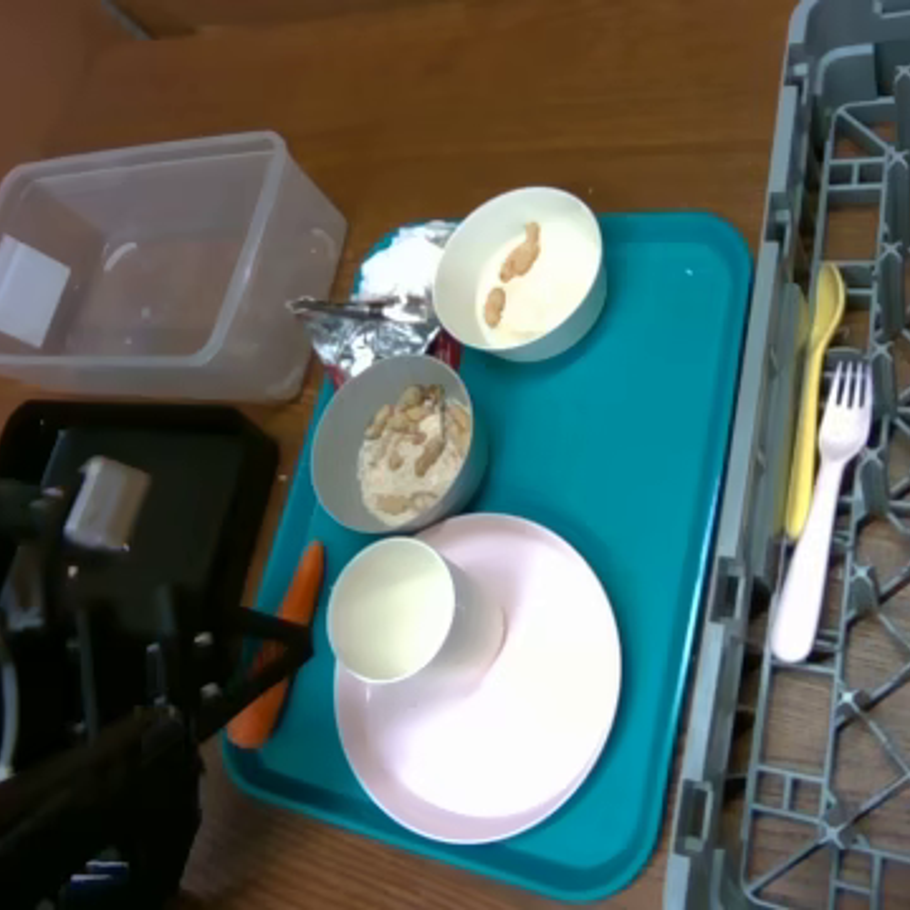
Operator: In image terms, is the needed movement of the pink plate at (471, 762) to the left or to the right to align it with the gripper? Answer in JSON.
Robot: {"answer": "right"}
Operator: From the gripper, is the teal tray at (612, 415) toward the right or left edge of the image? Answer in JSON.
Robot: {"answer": "right"}
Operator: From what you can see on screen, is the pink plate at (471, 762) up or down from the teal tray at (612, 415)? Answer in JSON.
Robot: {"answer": "down"}
